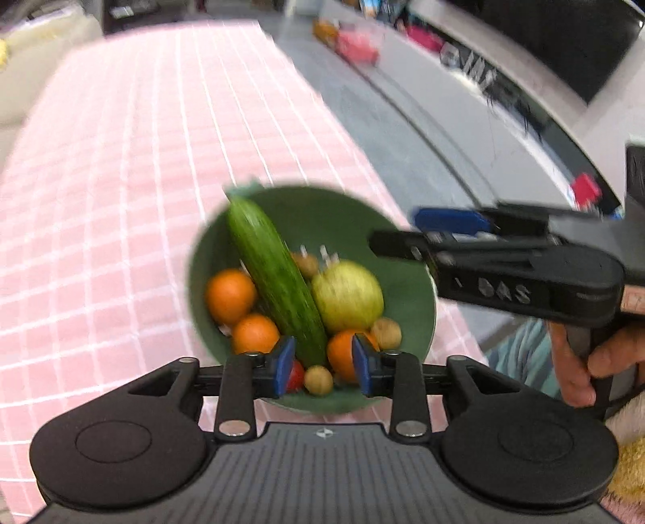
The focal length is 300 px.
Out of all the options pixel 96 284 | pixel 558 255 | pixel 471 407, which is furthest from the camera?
pixel 96 284

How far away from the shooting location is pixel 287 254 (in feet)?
0.743

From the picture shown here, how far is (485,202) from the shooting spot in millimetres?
1213

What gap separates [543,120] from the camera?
114.6 cm

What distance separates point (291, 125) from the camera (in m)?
0.431

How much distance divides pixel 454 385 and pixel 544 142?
1.777 m

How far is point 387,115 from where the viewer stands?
1.352 meters

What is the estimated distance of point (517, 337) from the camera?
33.1cm

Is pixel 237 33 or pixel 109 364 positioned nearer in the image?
pixel 109 364

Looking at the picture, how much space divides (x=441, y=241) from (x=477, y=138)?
148.2cm

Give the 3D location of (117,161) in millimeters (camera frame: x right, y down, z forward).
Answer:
(-270, -139, 307)

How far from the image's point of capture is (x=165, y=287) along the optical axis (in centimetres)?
25.5

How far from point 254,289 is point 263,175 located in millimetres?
187

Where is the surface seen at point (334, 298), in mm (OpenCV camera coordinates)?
(8, 24, 242)

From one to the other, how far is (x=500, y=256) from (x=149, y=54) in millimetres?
761

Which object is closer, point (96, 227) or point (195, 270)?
point (195, 270)

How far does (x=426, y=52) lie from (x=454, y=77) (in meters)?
0.352

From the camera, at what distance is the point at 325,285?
24.8 cm

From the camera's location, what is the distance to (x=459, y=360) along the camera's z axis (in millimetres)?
94

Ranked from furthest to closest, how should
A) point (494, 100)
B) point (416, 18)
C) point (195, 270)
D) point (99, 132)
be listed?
1. point (416, 18)
2. point (494, 100)
3. point (99, 132)
4. point (195, 270)

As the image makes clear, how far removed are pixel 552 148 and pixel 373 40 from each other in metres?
1.346

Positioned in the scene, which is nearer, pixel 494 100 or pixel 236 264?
pixel 236 264

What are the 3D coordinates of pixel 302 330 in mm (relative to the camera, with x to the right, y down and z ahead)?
(-18, 49, 230)
